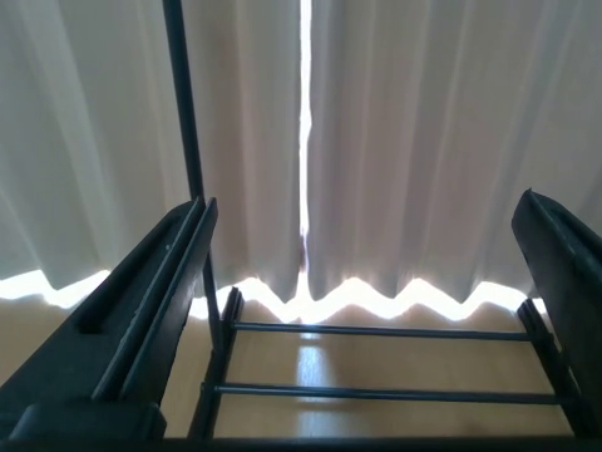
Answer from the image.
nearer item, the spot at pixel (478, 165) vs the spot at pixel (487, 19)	The spot at pixel (487, 19)
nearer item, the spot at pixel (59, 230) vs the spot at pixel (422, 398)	The spot at pixel (422, 398)
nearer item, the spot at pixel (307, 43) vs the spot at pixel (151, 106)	The spot at pixel (307, 43)
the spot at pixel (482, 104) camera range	743 mm
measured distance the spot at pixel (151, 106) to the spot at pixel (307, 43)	328 mm
